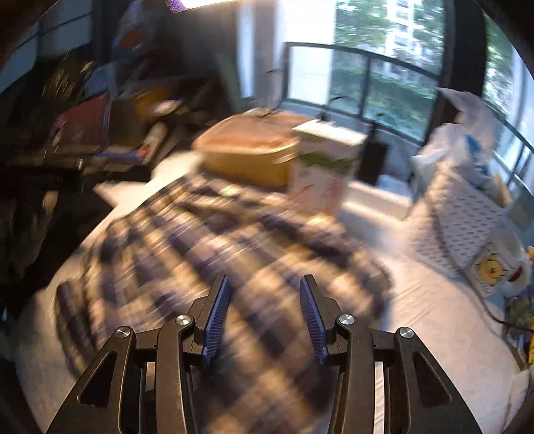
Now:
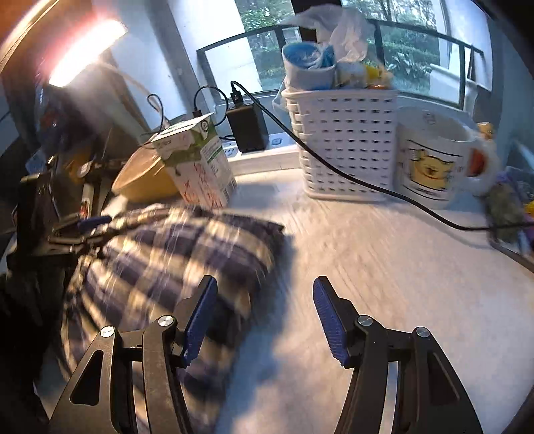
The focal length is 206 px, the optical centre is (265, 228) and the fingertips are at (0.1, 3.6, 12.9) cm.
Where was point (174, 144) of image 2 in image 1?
[322, 147]
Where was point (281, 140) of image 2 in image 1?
[389, 184]
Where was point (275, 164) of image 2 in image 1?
[380, 206]
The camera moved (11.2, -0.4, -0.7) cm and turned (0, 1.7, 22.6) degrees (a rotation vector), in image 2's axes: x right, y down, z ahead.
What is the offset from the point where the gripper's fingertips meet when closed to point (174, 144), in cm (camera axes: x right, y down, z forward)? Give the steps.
Match in image 1: (322, 147)
Lens distortion: too large to triangulate
Depth ~ 18.8 cm
Right of the camera ~ -9.6 cm
Down from the camera ~ -8.8 cm
From the fingertips = (right, down, depth) - fingertips = (-9.6, -8.8, 18.8) - (0.1, 3.6, 12.9) = (-9.7, -12.4, 5.9) cm
If I closed now, would that point be between the fingertips? no
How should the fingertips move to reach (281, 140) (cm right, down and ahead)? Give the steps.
Match in image 1: (389, 184)
Lens distortion: too large to triangulate
Depth ~ 27.3 cm
Right of the camera ~ 2.3 cm
Down from the camera ~ -12.5 cm
From the fingertips = (right, down, depth) - fingertips = (2.3, -12.5, 27.3) - (0.1, 3.6, 12.9) = (2.2, -16.1, 14.4) cm
If I closed now, would that point be between the fingertips? no
